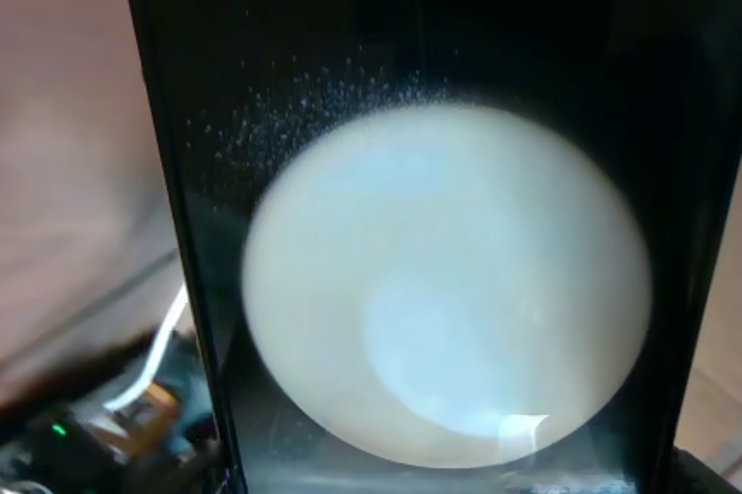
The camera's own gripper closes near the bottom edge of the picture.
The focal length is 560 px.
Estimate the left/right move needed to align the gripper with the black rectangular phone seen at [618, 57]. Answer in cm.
Roughly 2.1 cm right.
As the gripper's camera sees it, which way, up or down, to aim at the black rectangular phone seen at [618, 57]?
The gripper should go up.
